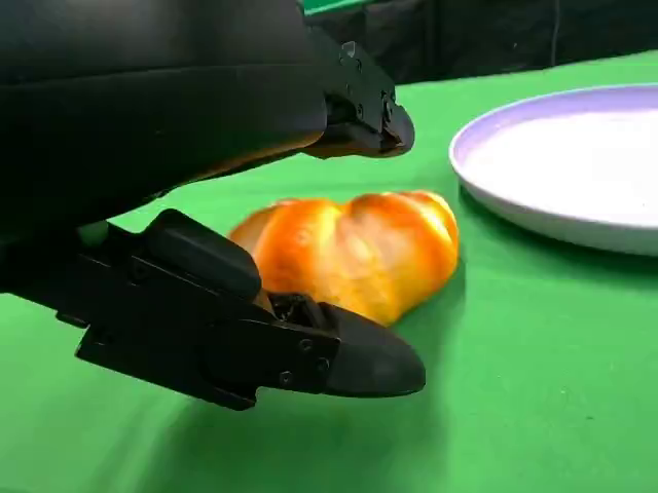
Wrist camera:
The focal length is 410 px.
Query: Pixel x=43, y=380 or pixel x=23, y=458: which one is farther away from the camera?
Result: Pixel x=43, y=380.
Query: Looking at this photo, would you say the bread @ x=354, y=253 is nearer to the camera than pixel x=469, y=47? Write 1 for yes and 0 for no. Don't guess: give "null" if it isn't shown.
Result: 1
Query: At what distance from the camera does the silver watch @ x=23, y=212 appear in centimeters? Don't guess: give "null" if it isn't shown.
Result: null
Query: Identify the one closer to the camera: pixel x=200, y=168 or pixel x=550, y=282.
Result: Pixel x=200, y=168.
